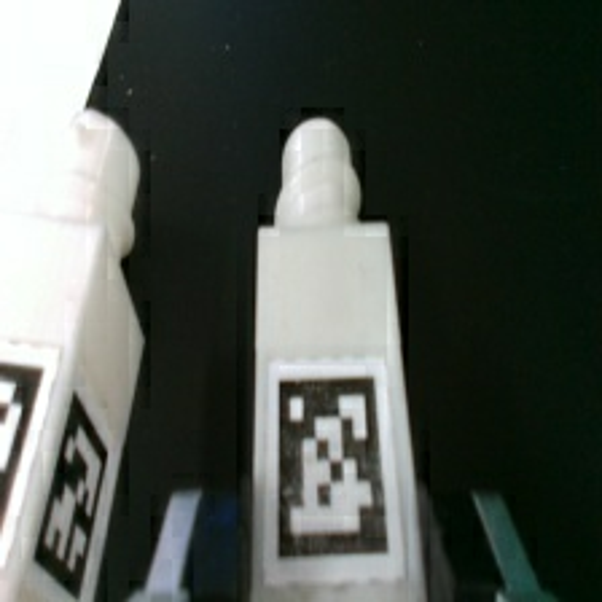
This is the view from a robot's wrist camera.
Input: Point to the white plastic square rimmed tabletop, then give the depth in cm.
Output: Not in frame
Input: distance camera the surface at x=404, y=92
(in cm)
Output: Approximately 15.7 cm
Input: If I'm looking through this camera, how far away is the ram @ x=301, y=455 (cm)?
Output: Ram not found
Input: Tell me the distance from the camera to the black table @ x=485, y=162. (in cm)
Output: Approximately 14.7 cm
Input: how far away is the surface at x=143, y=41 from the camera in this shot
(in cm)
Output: Approximately 16.3 cm
